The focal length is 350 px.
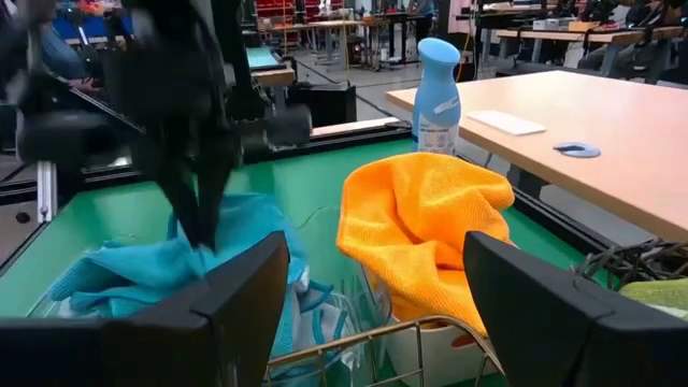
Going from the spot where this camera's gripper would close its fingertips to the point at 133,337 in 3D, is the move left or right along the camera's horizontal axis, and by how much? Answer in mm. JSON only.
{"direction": "left", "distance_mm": 35}

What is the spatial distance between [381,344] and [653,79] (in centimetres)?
402.9

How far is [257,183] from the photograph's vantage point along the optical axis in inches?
26.38

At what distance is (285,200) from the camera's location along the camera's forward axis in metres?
0.60

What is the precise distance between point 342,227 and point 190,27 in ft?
0.57

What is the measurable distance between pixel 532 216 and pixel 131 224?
2.046ft

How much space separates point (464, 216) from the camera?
26.7cm

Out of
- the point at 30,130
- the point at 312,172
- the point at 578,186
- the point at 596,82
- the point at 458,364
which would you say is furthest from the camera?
the point at 596,82

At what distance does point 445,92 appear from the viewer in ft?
1.36

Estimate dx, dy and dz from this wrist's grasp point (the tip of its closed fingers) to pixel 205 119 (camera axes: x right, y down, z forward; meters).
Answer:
(-0.102, -0.067, 0.124)

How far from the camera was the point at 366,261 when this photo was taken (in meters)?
0.26

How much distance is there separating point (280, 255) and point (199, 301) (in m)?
0.03

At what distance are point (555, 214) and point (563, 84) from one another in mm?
856

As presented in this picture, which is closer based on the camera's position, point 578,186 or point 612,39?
point 578,186

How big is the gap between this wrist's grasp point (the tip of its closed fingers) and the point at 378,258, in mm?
151

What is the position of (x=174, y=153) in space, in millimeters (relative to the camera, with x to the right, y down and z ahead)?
(-114, -27, 236)

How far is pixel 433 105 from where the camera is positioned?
0.42 m

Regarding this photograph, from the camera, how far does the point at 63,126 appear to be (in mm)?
220

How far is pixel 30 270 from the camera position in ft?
1.53

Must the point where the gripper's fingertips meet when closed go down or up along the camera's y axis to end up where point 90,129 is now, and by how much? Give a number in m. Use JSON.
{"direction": "up", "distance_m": 0.059}

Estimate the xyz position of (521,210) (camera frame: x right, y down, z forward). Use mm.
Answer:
(271, 27, 526)

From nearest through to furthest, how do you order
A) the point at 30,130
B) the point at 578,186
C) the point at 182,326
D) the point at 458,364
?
the point at 182,326, the point at 30,130, the point at 458,364, the point at 578,186

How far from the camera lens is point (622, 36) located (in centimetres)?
268.0

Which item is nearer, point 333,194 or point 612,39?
point 333,194

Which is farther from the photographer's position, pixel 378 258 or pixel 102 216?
pixel 102 216

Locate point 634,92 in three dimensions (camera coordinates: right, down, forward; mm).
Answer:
(832, -283, 984)

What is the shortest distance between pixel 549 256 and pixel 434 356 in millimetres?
257
